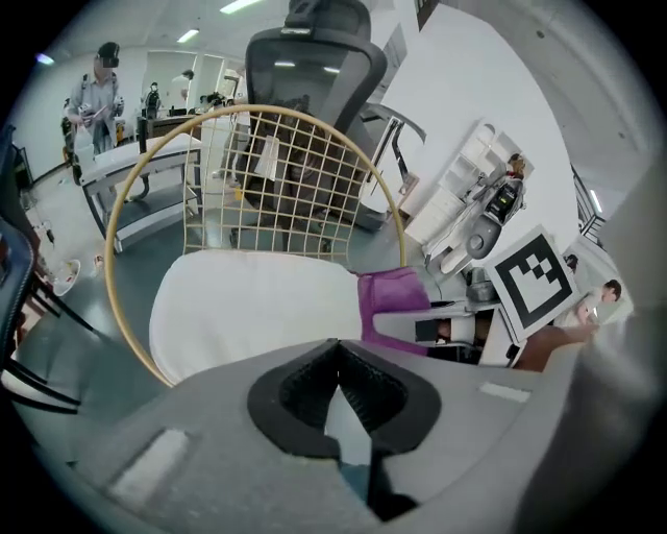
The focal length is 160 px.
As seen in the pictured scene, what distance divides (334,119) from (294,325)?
0.566 meters

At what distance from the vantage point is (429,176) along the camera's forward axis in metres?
1.847

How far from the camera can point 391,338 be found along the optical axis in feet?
0.522

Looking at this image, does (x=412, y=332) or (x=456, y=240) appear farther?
(x=456, y=240)

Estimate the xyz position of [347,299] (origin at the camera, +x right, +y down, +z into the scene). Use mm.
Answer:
(28, 75, 328)

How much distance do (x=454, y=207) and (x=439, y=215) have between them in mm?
207

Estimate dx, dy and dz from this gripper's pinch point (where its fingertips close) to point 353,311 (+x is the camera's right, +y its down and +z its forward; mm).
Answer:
(32, 43, 204)

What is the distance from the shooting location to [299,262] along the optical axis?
14.09 inches

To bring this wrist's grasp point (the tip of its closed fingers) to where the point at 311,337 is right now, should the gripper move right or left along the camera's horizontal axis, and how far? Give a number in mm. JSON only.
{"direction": "left", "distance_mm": 48}

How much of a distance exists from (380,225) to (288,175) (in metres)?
1.149

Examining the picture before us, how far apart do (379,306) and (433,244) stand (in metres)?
1.834

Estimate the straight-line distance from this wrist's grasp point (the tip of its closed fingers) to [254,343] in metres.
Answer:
0.183

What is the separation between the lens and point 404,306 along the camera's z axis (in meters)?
0.166

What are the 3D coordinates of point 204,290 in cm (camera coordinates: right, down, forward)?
(-21.6, 4.4, 21.8)

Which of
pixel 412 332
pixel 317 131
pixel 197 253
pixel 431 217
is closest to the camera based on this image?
pixel 412 332

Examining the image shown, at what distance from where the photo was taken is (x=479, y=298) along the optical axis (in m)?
0.103

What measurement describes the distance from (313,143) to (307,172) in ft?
0.367

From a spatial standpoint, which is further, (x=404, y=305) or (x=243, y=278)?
(x=243, y=278)

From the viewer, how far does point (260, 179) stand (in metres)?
0.564

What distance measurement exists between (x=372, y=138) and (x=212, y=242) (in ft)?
4.317

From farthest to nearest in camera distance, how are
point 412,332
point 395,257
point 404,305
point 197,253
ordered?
point 395,257
point 197,253
point 404,305
point 412,332

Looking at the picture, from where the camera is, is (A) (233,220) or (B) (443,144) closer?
(A) (233,220)

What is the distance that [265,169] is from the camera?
503mm

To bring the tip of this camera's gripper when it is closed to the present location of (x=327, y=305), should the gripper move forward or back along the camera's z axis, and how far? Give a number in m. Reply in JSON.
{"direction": "forward", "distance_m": 0.200}

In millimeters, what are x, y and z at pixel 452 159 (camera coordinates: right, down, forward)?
(1590, -1416, 1576)

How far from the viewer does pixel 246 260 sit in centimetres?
30.4

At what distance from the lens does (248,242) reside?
0.856 meters
